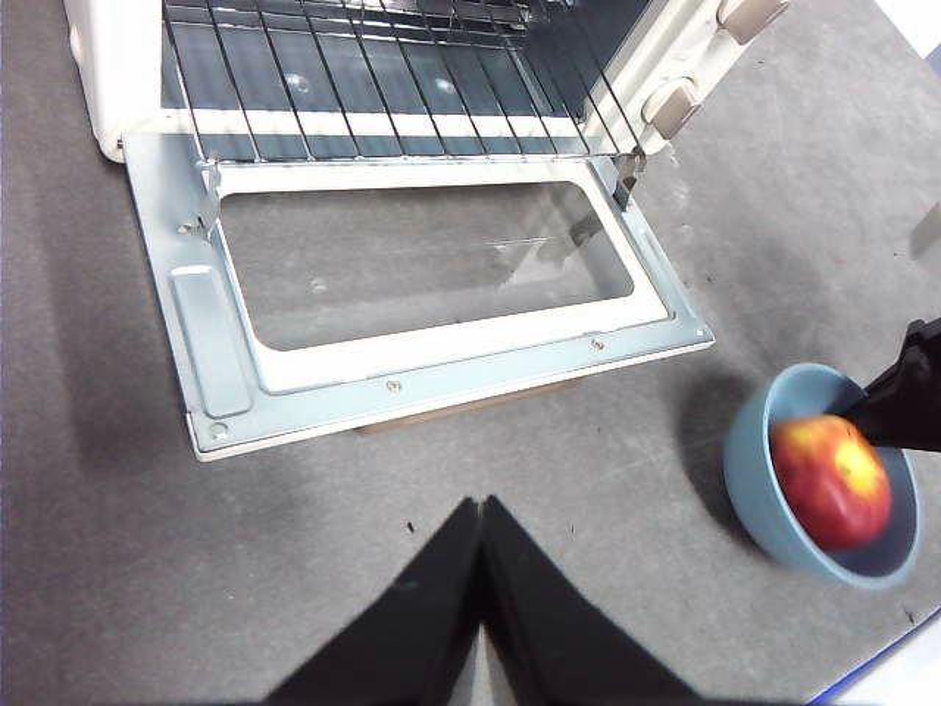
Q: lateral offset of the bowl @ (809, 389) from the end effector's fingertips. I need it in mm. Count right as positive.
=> 202
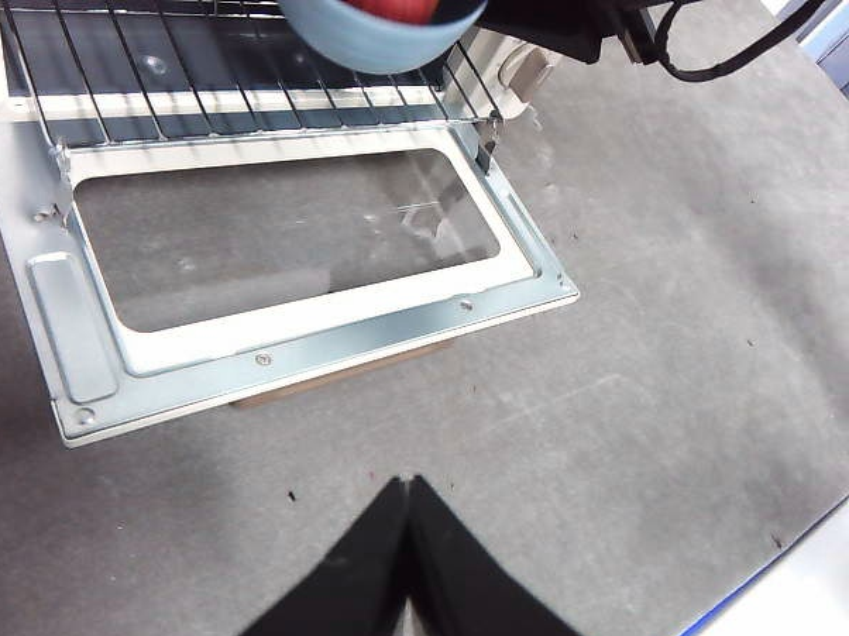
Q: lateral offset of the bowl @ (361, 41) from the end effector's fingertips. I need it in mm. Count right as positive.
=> -22
